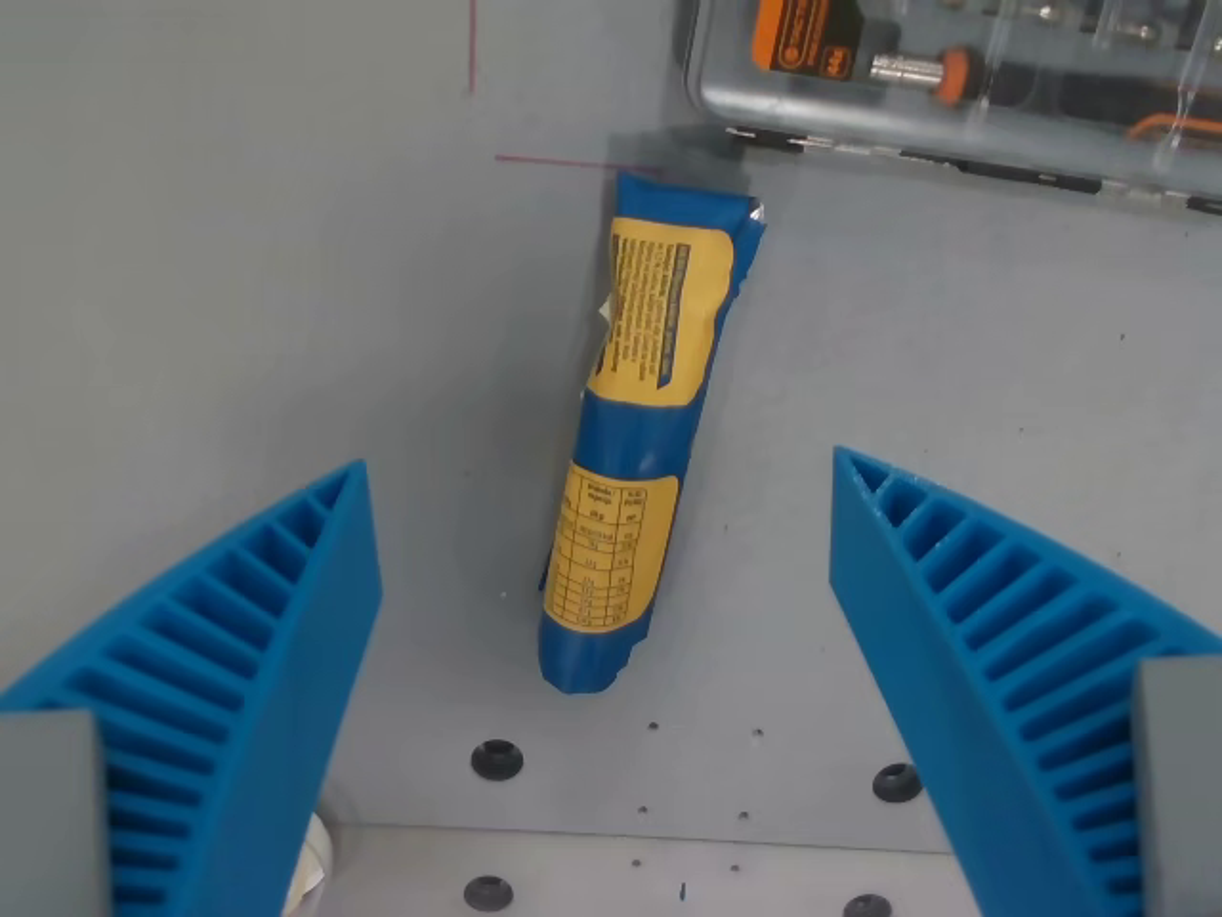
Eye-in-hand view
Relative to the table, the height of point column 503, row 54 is 0 inches.
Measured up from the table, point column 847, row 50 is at 1 inch.
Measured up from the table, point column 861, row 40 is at 1 inch.
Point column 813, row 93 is 1 inch above the table.
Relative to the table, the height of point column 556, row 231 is 0 inches.
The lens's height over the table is 13 inches.
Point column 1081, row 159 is 1 inch above the table.
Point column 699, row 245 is 1 inch above the table.
